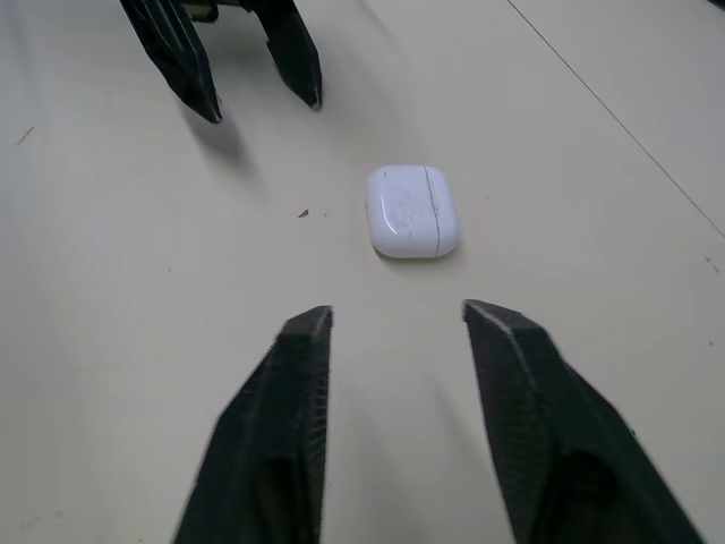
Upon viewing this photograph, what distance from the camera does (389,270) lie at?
0.686 feet

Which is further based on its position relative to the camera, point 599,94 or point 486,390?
point 599,94

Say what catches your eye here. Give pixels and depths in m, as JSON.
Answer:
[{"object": "case", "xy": [410, 210], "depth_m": 0.209}]

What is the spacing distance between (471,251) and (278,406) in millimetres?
173

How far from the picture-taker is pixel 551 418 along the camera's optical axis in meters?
0.061

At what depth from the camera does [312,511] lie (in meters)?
0.065

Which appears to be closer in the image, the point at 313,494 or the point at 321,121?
the point at 313,494

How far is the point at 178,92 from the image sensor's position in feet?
0.659

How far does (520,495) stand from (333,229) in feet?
0.535

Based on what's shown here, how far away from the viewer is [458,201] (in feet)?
0.781

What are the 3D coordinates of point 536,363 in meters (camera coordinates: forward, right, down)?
(0.069, 0.027, 0.014)

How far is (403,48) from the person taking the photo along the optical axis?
29.9cm

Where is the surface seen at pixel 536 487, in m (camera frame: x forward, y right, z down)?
(0.064, 0.025, 0.031)

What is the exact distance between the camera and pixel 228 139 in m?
0.232

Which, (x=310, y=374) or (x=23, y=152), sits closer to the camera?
(x=310, y=374)

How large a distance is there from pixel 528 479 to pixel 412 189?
166mm

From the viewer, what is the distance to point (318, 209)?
221 mm

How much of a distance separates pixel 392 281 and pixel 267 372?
13.9 centimetres
